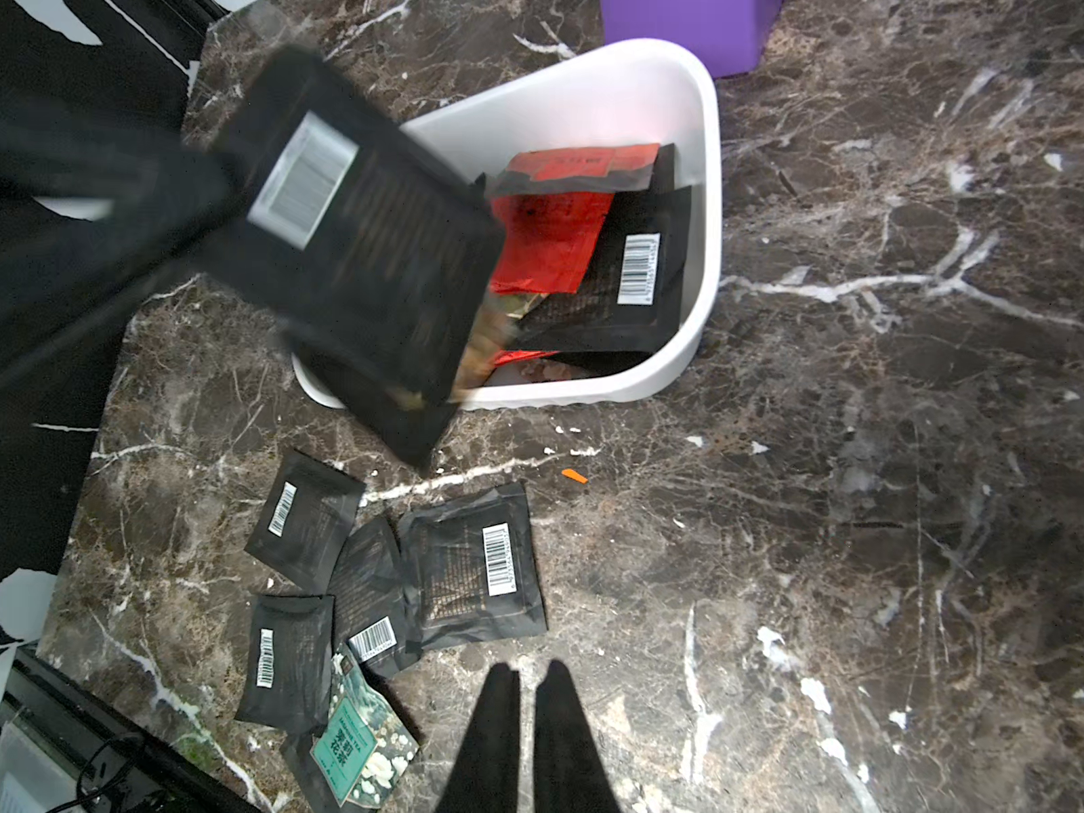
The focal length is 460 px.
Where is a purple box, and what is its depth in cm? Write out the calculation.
Location: (719, 29)
Edge pixels: (606, 38), (766, 38)
Size in the image = 766 - 606 = 160 px
True size ≈ 8.8 cm
Distance from the camera = focal length × true size / size in the image = 460 × 8.8 / 160 = 25.3 cm
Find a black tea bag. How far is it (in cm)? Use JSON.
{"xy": [307, 515], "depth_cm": 32.9}
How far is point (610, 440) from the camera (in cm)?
25.2
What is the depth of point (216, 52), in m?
0.55
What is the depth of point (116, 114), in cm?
52.0
